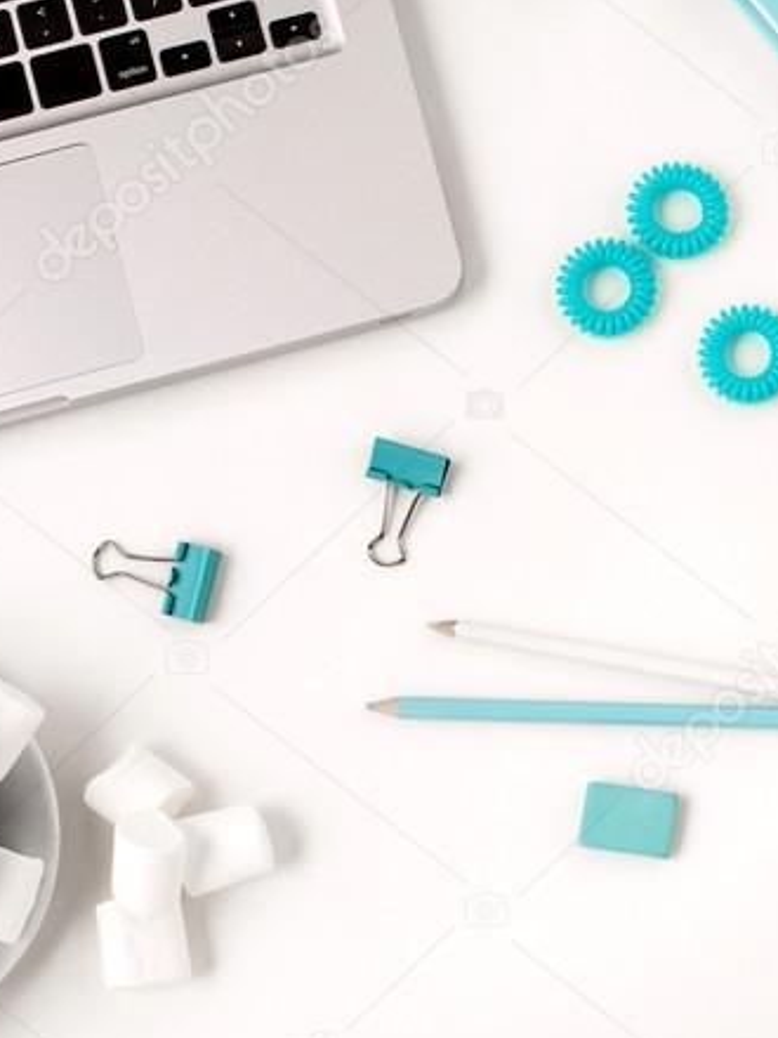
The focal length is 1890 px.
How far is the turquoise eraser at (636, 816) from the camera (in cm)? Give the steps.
Edge pixels: (579, 820), (682, 820)
True size ≈ 5.2 cm
Size in the image = 682 - 579 = 103 px
Distance from the camera = focal length * true size / size in the image = 1890 * 5.2 / 103 = 95.4 cm
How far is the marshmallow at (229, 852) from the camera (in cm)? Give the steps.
Edge pixels: (185, 852), (276, 852)
True size ≈ 4.5 cm
Size in the image = 276 - 185 = 91 px
Distance from the camera = focal length * true size / size in the image = 1890 * 4.5 / 91 = 93.5 cm
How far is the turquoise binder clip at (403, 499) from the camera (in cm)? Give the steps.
Edge pixels: (415, 443), (384, 569)
True size ≈ 6.5 cm
Size in the image = sqrt((415 - 384)^2 + (569 - 443)^2) = 130 px
Distance from the camera = focal length * true size / size in the image = 1890 * 6.5 / 130 = 94.5 cm
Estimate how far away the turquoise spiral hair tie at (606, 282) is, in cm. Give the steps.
Edge pixels: (554, 288), (658, 288)
True size ≈ 5.2 cm
Size in the image = 658 - 554 = 104 px
Distance from the camera = focal length * true size / size in the image = 1890 * 5.2 / 104 = 94.5 cm
